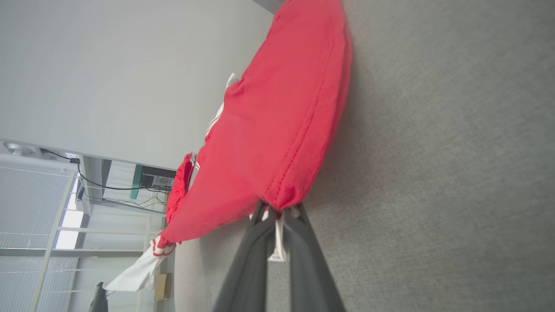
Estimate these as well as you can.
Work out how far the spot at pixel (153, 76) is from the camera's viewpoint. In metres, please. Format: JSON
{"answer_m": 0.691}
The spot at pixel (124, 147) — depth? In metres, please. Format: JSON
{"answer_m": 0.948}
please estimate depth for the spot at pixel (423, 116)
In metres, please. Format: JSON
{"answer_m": 0.126}
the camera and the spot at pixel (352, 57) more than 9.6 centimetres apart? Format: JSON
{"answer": true}
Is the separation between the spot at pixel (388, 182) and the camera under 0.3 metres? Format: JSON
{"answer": true}
